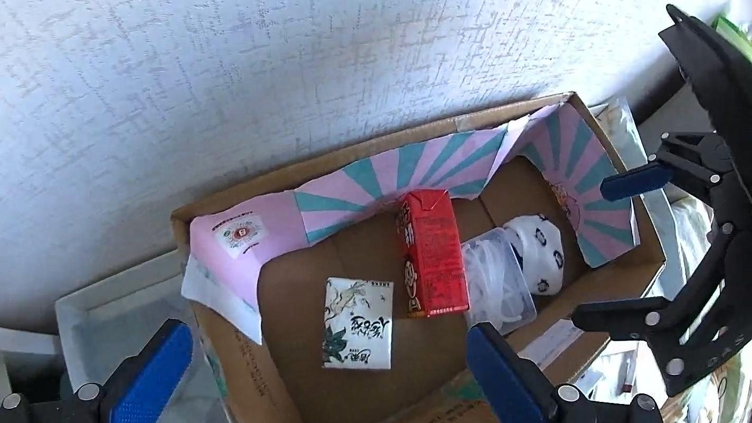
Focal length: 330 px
> Find the distance between the red carton at (433, 253) and the white panda-print sock roll at (543, 253). (Unit: centimeters) No need to be exact.
11 cm
> If I'm looking through this camera, how far away is the white panda-print sock roll at (543, 253) in centimeters? No need to be exact.
22 cm
> Give me the width of the white tissue packet at (358, 324), please. (Unit: centimeters) No need to be exact.
5 cm
> Tell me the distance from the viewpoint to the white tray at (81, 320). (Unit: centimeters) No need to be exact.
20 cm
